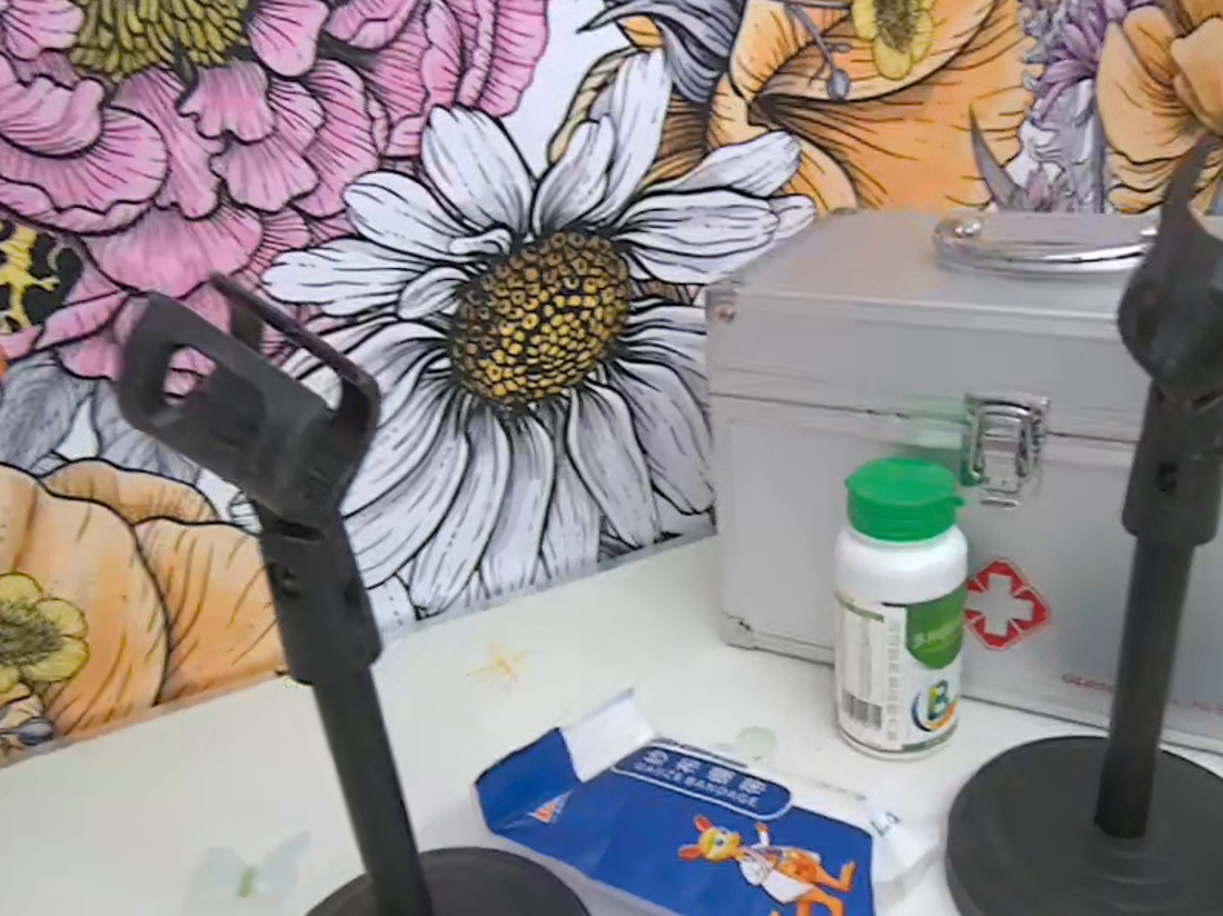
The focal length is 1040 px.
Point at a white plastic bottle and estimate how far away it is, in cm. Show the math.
Location: (897, 662)
Opposite edges: (901, 459), (901, 755)
Apparent size = 755 − 459 = 296 px
Physical size ≈ 11.2 cm
Depth = focal length × physical size ÷ apparent size = 1040 × 11.2 ÷ 296 = 39.4 cm
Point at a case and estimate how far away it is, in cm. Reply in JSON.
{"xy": [906, 336], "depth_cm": 40.0}
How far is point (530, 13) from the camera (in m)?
0.489
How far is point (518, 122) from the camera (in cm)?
50.4
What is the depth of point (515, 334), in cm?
54.1
